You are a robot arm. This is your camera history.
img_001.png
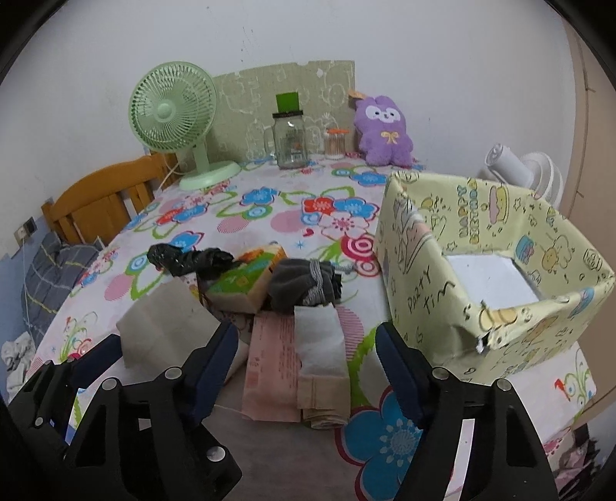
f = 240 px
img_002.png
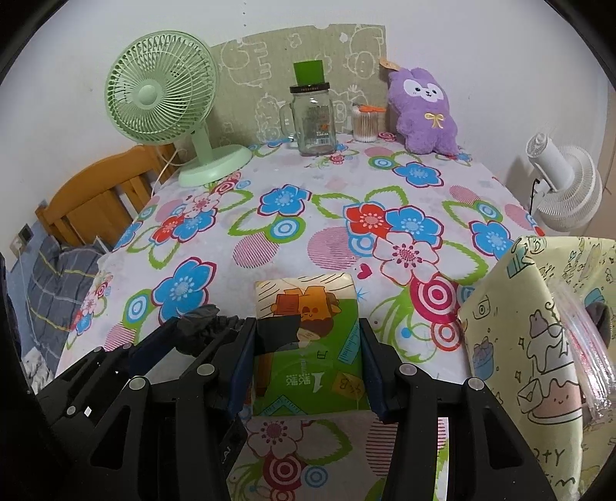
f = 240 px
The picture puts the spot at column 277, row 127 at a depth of 0.50 m.
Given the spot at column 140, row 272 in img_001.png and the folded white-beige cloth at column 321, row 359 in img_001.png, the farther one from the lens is the spot at column 140, row 272 in img_001.png.
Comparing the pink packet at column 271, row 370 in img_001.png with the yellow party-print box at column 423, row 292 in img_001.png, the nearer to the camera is the yellow party-print box.
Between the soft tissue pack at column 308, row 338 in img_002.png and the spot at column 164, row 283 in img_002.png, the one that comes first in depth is the soft tissue pack at column 308, row 338 in img_002.png.
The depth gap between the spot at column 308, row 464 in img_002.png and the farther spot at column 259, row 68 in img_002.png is 0.27 m.
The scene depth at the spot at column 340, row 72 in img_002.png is 0.40 m.
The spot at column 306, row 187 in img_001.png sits 0.43 m from the camera.
